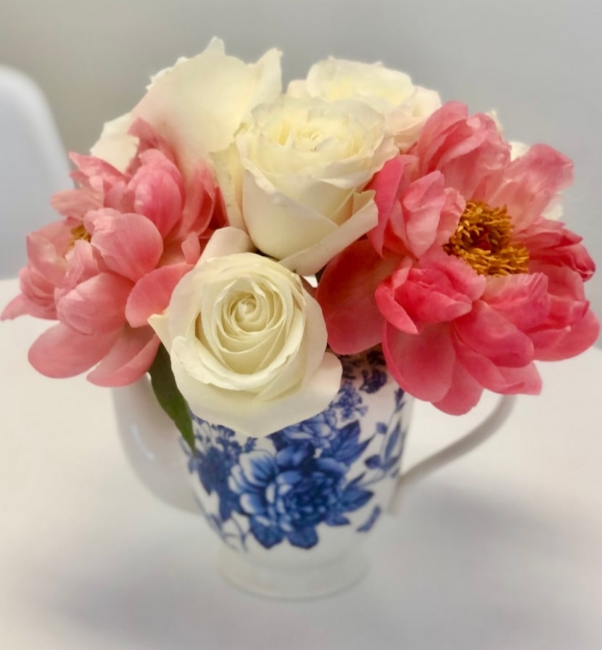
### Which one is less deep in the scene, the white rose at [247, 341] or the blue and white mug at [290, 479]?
white rose

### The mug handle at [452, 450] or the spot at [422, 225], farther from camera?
mug handle at [452, 450]

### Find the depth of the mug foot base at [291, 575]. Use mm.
483

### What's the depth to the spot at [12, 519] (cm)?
51.5

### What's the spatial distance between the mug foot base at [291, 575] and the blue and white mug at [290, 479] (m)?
0.057

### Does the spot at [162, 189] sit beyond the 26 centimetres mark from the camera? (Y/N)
Y

